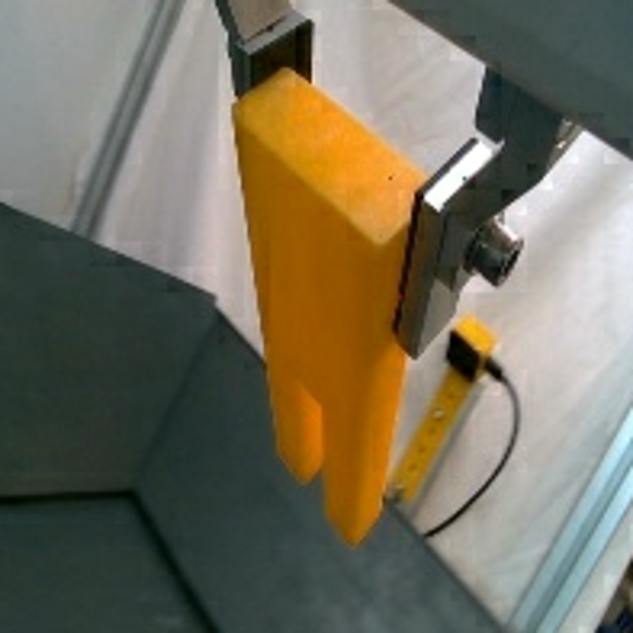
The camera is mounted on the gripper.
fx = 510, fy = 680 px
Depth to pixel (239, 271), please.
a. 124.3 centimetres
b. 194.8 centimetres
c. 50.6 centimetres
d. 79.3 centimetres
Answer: d. 79.3 centimetres
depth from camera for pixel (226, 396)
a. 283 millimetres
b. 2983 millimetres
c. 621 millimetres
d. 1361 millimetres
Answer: c. 621 millimetres
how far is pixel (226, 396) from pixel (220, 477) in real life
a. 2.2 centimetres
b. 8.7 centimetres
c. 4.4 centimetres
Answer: b. 8.7 centimetres
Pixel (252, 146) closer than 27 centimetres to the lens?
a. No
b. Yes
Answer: b. Yes
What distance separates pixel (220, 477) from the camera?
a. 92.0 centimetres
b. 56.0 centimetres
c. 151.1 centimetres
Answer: b. 56.0 centimetres
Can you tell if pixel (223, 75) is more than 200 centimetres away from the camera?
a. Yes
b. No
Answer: b. No
